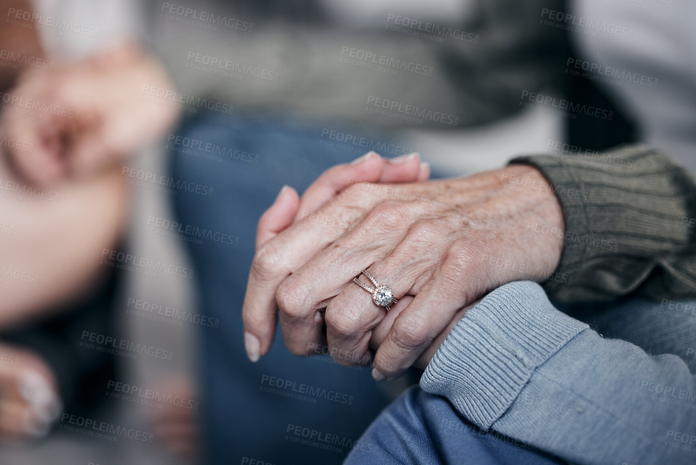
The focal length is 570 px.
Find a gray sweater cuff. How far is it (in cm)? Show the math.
Pixel: (498, 350)
Edges: (448, 398), (548, 302)
Size in the image = √((548 − 448)² + (398 − 302)²) = 139 px
Actual size ≈ 5.9 cm
Distance from the camera = focal length × actual size ÷ size in the image = 570 × 5.9 ÷ 139 = 24.2 cm
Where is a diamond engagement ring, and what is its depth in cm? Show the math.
Pixel: (378, 291)
Edges: (358, 275), (395, 302)
Size in the image = √((395 − 358)² + (302 − 275)²) = 46 px
Actual size ≈ 2.1 cm
Distance from the camera = focal length × actual size ÷ size in the image = 570 × 2.1 ÷ 46 = 26.0 cm
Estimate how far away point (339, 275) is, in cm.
26.3
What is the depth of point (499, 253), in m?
0.264
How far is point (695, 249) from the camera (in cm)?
30.2
